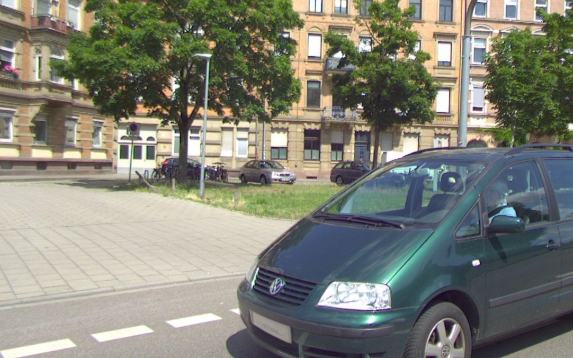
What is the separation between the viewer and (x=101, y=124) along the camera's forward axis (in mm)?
37994

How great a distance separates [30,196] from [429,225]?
17.5m

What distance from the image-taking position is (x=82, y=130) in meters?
36.1

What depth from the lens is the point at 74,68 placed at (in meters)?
22.4

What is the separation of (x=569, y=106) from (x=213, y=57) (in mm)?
16571

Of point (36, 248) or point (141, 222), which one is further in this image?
point (141, 222)

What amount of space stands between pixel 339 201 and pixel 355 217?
2.08 feet

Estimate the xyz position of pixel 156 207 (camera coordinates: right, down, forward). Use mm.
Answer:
(-3580, 771, 14863)

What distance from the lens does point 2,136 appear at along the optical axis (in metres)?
31.3

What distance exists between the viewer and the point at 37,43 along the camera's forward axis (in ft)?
104

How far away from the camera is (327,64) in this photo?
39.0 meters

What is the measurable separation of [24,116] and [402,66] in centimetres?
2254

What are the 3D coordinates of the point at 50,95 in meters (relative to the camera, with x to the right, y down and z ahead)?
(-13.99, -4.81, 32.03)

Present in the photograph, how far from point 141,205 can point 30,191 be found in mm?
7558

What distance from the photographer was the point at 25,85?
104 ft

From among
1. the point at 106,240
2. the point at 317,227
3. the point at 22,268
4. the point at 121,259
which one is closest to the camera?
the point at 317,227

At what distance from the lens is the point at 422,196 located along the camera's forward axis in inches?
225

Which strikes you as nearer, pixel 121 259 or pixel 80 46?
pixel 121 259

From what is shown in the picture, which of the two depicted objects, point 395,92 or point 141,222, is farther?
point 395,92

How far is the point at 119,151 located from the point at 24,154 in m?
7.98

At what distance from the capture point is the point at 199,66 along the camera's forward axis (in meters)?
20.4

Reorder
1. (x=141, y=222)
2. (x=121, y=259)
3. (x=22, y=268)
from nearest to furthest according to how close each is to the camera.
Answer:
1. (x=22, y=268)
2. (x=121, y=259)
3. (x=141, y=222)

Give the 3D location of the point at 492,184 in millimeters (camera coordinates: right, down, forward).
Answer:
(1618, 41, 4042)
